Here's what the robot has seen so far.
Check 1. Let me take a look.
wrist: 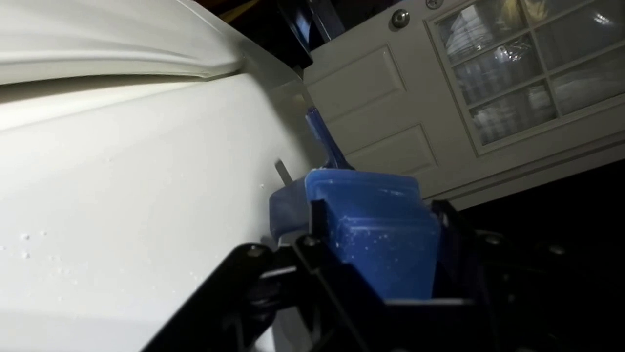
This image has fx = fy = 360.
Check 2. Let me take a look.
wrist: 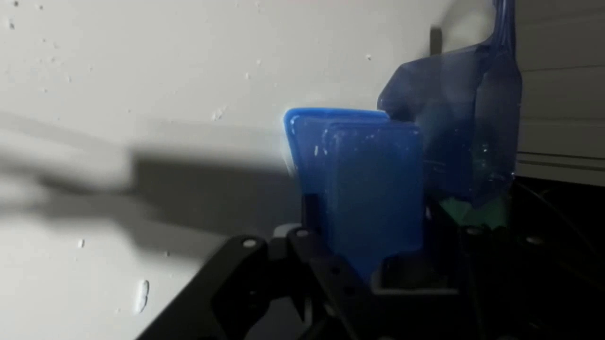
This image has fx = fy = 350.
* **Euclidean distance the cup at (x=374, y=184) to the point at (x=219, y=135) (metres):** 0.072
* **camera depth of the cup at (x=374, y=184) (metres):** 0.148
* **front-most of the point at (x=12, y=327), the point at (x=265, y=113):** point at (x=12, y=327)
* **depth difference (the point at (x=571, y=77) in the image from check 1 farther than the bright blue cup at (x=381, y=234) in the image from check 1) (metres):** 1.074
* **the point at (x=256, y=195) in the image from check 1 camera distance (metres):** 0.268
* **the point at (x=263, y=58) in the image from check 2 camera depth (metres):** 0.165
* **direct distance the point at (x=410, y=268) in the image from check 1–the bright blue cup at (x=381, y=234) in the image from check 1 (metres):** 0.021
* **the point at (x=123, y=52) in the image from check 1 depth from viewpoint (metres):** 0.202
